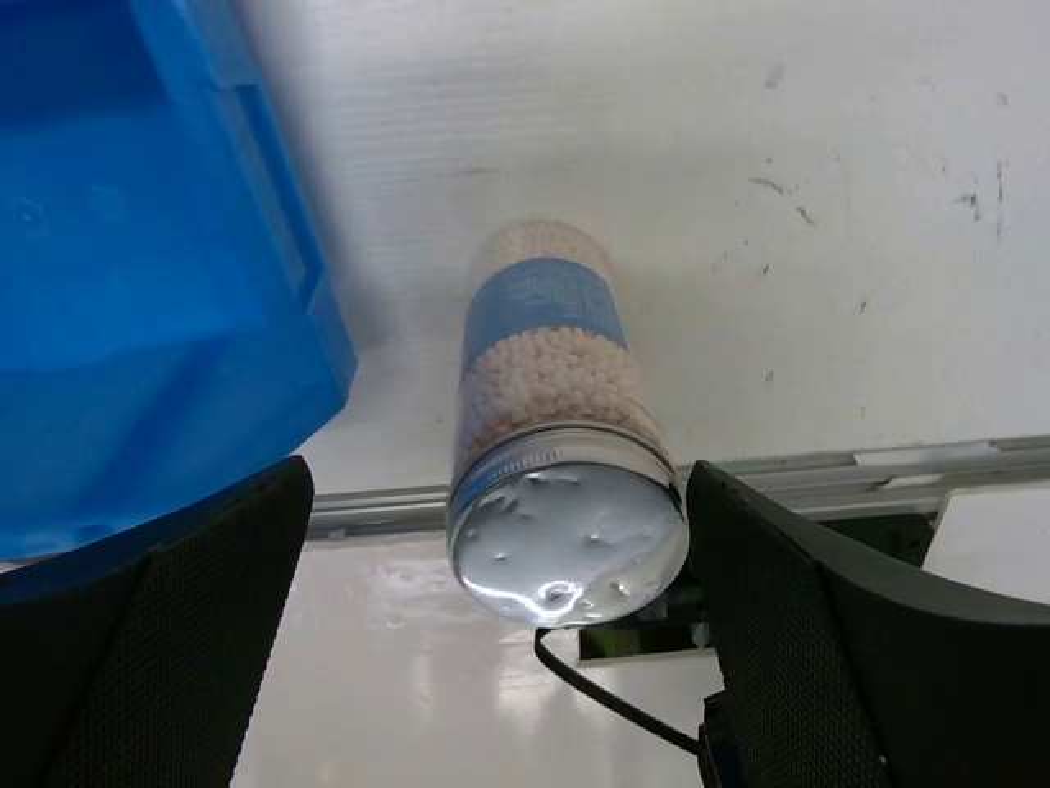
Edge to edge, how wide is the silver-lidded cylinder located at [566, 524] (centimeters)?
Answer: 5.0 centimeters
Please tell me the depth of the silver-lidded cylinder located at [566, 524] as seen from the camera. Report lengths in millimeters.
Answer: 142 millimeters
